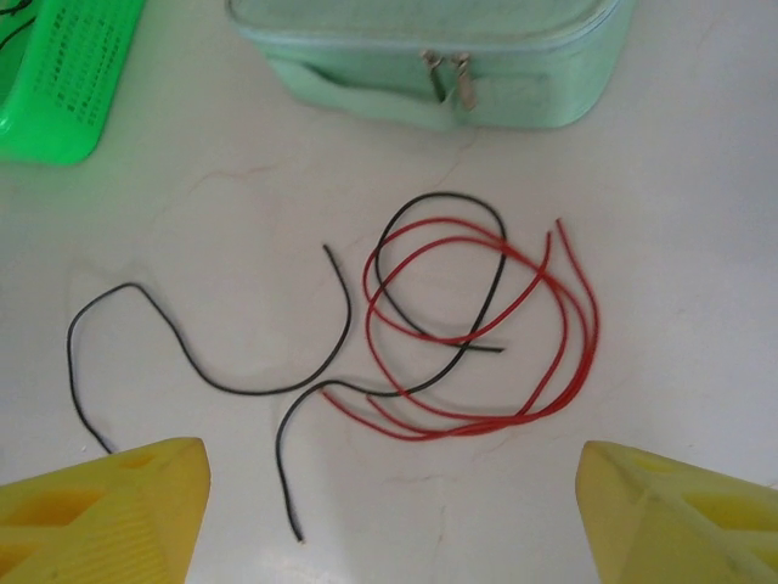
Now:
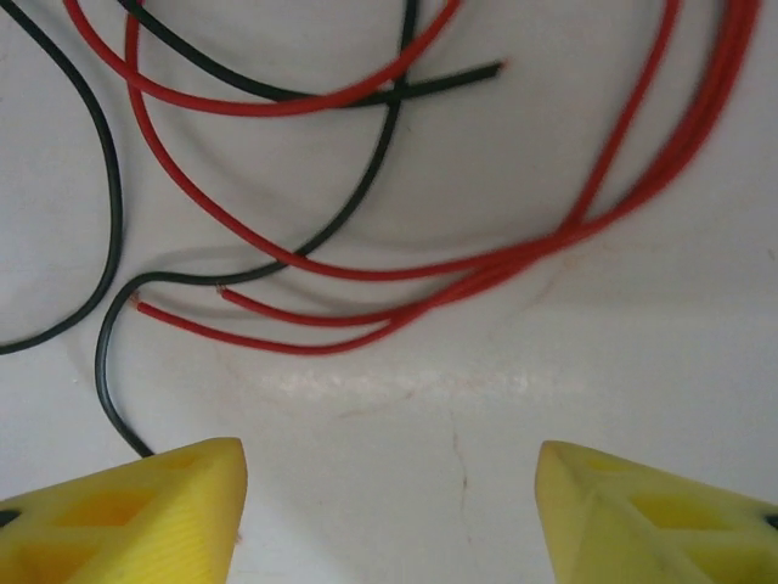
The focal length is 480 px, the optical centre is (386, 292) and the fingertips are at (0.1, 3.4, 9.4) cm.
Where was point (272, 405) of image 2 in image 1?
[360, 462]
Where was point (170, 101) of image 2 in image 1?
[380, 319]
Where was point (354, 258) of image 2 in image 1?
[427, 402]
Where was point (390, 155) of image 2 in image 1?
[455, 366]
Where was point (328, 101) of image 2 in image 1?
[439, 340]
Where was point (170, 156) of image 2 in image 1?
[370, 338]
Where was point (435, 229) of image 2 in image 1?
[464, 401]
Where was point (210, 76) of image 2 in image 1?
[399, 316]
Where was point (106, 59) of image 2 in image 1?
[368, 299]
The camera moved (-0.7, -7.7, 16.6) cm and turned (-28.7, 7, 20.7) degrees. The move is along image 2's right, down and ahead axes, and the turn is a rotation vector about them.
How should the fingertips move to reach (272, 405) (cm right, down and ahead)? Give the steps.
In image 1: (360, 462)
Lens distortion: small
With the camera's turn undone = (360, 462) rotated by (28.7, -7, -20.7) degrees = (320, 228)
Disparity in y = 228 − 405 = -177 px
Pixels from centre = 228 − 292 = -64 px
Depth = (focal length × move down − pixels from centre × move ahead) / disparity = (480 × (-7.7) − (-64) × 16.6) / (-177) = (-3696 − (-1062.4)) / (-177) = -2633.6 / (-177) = 14.9 cm
Right of the camera = (x − centre x) × depth / focal length = (272 − 386) × 14.9 / 480 = -3.5 cm
Down from the camera = (y − centre y) × depth / focal length = (405 − 292) × 14.9 / 480 = 3.5 cm
Offset = (right, down, depth) − fingertips = (-3.5, 3.5, 14.9) − (0.1, 3.4, 9.4) = (-3.6, 0.1, 5.5) cm
Between the fingers? no
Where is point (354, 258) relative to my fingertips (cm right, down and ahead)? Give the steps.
In image 1: (427, 402)
Lens distortion: small
With the camera's turn undone = (427, 402) rotated by (28.7, -7, -20.7) degrees = (361, 150)
Disparity in y = 150 − 258 = -108 px
Pixels from centre = 150 − 292 = -142 px
Depth = (focal length × move down − pixels from centre × move ahead) / disparity = (480 × (-7.7) − (-142) × 16.6) / (-108) = (-3696 − (-2357.2)) / (-108) = -1338.8 / (-108) = 12.4 cm
Right of the camera = (x − centre x) × depth / focal length = (354 − 386) × 12.4 / 480 = -0.8 cm
Down from the camera = (y − centre y) × depth / focal length = (258 − 292) × 12.4 / 480 = -0.9 cm
Offset = (right, down, depth) − fingertips = (-0.8, -0.9, 12.4) − (0.1, 3.4, 9.4) = (-0.9, -4.3, 3.0) cm
Between the fingers? no
